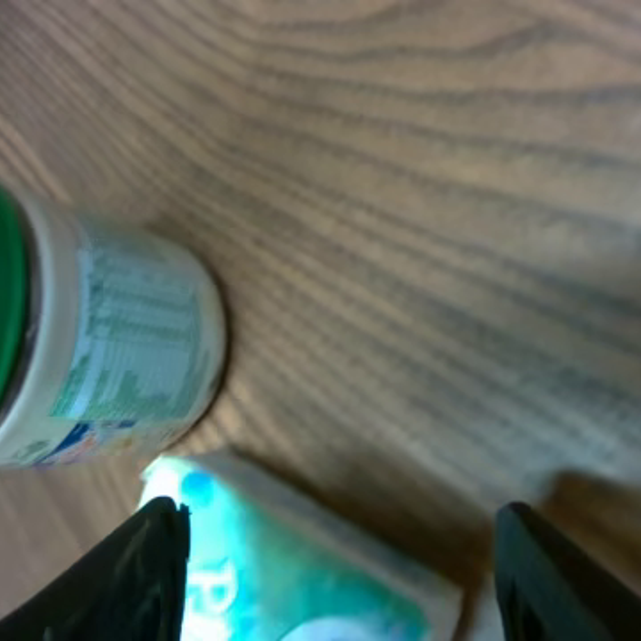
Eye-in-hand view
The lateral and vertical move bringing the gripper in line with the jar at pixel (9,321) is 6.5 cm to the left and 2.6 cm up.
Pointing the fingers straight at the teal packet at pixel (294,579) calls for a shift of 1.1 cm to the left and 2.0 cm down.
